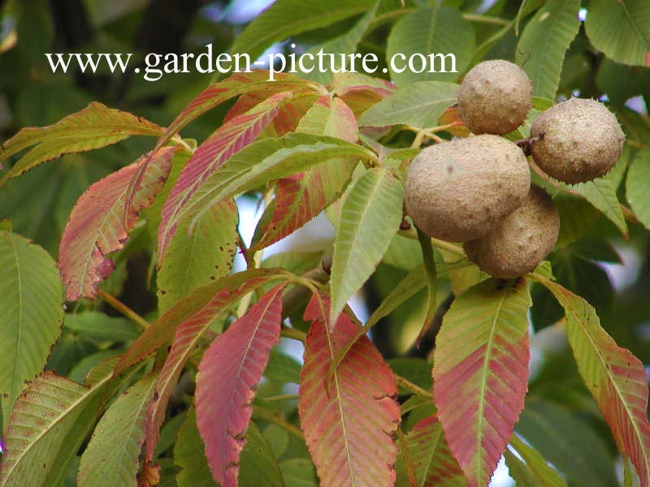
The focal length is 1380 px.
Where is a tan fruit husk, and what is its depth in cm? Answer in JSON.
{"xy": [518, 238], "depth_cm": 54.1}
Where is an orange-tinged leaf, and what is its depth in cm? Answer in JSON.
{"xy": [188, 344], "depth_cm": 56.6}
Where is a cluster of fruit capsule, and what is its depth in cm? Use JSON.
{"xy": [501, 171], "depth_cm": 51.8}
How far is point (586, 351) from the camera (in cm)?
57.7
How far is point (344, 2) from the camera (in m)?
0.808
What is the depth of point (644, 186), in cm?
74.5
